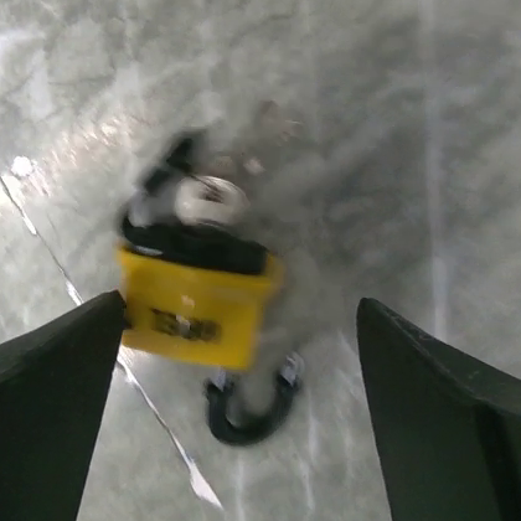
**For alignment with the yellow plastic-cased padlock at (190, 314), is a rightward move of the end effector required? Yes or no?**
no

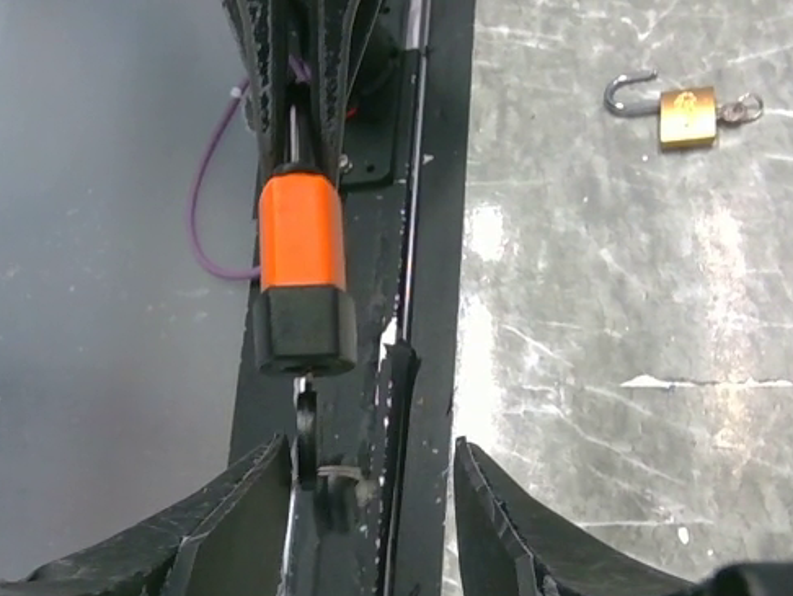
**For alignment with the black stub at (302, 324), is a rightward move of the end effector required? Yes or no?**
no

